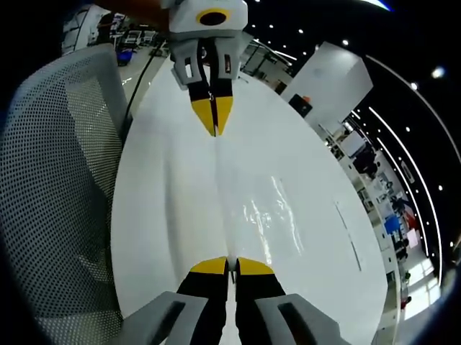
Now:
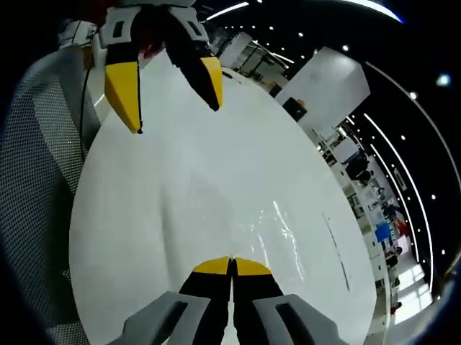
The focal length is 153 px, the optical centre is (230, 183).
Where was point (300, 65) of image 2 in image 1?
[303, 61]
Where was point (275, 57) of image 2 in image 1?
[277, 55]
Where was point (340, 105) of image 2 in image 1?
[344, 99]
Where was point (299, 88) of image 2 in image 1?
[303, 84]
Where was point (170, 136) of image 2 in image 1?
[196, 127]
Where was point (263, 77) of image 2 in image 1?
[267, 76]
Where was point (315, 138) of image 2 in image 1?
[322, 133]
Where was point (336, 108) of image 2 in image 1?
[341, 102]
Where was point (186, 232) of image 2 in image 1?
[219, 201]
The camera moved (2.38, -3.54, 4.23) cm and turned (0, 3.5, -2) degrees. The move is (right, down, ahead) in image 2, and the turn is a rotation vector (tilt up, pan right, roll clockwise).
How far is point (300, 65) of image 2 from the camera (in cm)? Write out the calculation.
Match in image 1: (303, 61)
Lens distortion: too large to triangulate
Depth ≈ 194.6 cm
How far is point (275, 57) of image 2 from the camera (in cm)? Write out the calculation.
Match in image 1: (277, 55)
Lens distortion: too large to triangulate
Depth ≈ 364.8 cm
